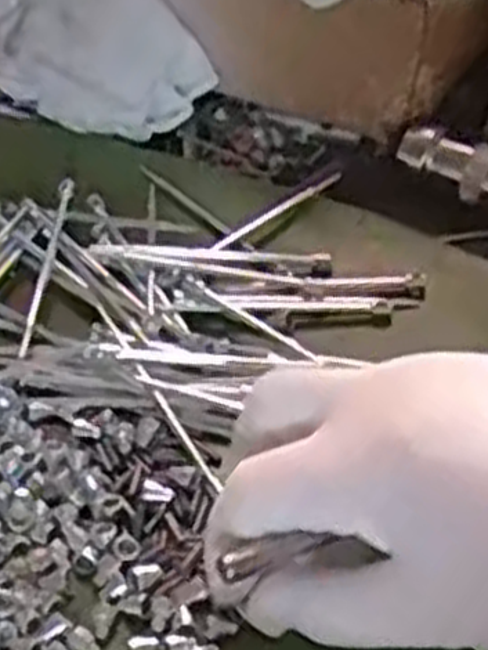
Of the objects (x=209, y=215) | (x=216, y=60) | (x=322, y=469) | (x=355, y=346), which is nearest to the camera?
(x=322, y=469)

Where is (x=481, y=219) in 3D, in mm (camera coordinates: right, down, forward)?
(96, -42, 444)

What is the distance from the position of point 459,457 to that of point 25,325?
0.626 ft

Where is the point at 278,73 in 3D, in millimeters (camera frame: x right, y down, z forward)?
(15, -106, 484)

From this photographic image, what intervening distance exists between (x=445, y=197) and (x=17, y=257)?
0.559ft

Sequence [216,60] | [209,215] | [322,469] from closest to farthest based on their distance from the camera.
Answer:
1. [322,469]
2. [209,215]
3. [216,60]

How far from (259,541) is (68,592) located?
0.07 m

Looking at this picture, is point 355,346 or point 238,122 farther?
point 238,122

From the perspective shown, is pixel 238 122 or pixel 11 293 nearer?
pixel 11 293

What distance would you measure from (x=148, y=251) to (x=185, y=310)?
0.03 m

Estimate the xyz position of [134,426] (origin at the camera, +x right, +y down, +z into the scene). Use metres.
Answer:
(-0.036, 0.034, 0.368)

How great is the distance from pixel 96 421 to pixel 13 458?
30mm

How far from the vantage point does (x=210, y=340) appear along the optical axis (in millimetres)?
391

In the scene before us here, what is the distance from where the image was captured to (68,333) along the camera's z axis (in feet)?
1.32

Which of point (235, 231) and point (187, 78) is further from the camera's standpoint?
point (187, 78)

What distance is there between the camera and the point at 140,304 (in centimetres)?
40.7

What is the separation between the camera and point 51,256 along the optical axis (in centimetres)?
42.5

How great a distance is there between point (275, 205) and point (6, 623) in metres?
0.20

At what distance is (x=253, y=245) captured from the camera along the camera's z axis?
429 millimetres

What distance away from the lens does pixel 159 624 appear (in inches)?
12.44

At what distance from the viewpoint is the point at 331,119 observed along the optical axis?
19.10 inches

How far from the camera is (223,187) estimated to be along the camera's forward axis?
459 mm

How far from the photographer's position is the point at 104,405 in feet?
1.23
